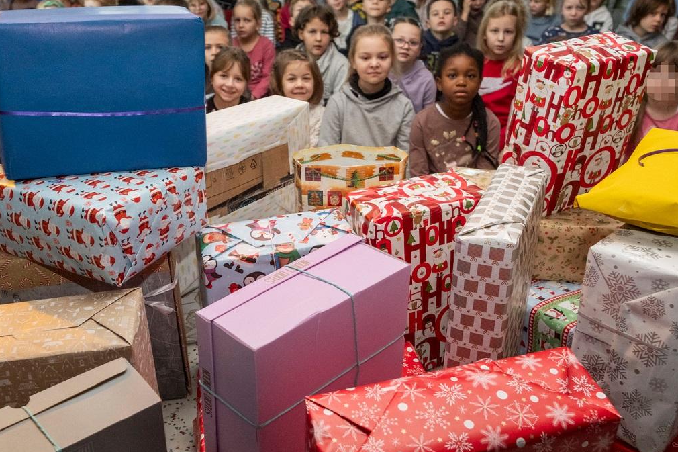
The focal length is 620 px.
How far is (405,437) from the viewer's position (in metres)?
0.98

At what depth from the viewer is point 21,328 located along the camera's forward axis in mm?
1323

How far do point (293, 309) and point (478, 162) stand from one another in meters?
1.51

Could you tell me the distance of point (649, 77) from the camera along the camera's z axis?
2140 mm

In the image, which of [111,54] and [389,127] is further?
[389,127]

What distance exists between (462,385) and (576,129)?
3.13ft

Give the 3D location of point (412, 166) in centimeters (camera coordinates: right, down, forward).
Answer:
(30, -24, 253)

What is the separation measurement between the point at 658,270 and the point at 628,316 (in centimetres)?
12

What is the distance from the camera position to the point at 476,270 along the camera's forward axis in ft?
4.71

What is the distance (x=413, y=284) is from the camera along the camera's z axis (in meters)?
1.67

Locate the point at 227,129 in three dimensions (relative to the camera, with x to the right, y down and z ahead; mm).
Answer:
(-351, -301, 1915)

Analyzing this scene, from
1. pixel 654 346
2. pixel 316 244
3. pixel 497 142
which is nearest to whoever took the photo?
pixel 654 346

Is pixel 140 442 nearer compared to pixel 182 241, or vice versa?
pixel 140 442

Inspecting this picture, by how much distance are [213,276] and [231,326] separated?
1.50 feet

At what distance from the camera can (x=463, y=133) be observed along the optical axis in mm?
2490

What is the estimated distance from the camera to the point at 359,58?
2.68 m

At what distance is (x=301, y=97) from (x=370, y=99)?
1.13ft

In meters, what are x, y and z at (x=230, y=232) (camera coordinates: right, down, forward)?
(-0.30, 0.02, 1.67)

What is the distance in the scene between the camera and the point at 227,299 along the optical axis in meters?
1.22

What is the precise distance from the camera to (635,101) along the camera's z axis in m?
1.92

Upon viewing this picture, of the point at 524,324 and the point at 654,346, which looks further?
the point at 524,324

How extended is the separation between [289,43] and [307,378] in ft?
13.5

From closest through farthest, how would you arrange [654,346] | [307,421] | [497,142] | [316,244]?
[307,421]
[654,346]
[316,244]
[497,142]
